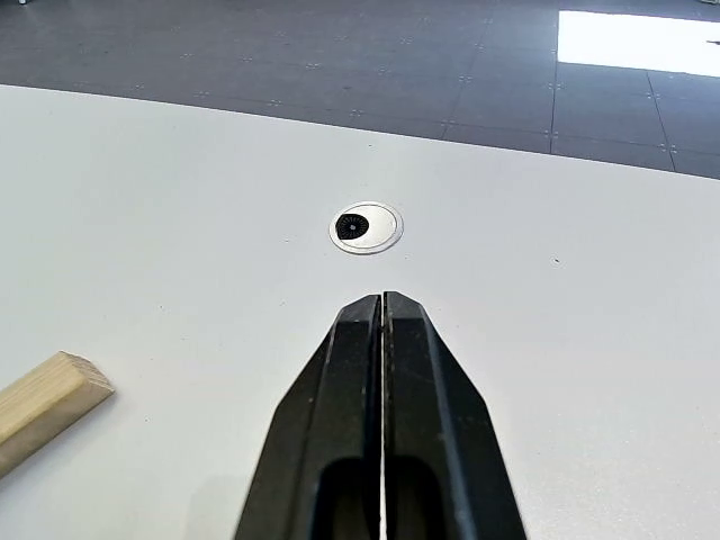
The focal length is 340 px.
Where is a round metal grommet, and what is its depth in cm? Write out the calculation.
Position in the image: (366, 227)
Edges: (330, 227), (402, 227)
Size in the image = 402 − 330 = 72 px
Actual size ≈ 5.9 cm
Distance from the camera = focal length × actual size / size in the image = 340 × 5.9 / 72 = 27.9 cm
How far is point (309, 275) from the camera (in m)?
0.253
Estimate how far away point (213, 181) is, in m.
0.328
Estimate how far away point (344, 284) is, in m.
0.246
